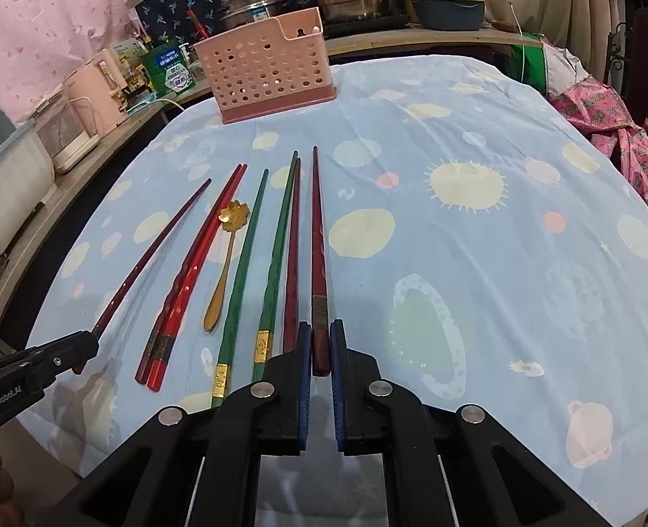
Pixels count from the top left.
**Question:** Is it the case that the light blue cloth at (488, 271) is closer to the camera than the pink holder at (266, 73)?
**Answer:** Yes

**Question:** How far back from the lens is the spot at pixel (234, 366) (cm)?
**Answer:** 16 cm

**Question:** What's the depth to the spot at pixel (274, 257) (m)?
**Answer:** 0.20 m

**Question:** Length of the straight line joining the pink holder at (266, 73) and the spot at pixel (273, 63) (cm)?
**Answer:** 2 cm

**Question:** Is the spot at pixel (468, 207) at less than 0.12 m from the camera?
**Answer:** No

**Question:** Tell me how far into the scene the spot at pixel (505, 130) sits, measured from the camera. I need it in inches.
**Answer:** 10 in

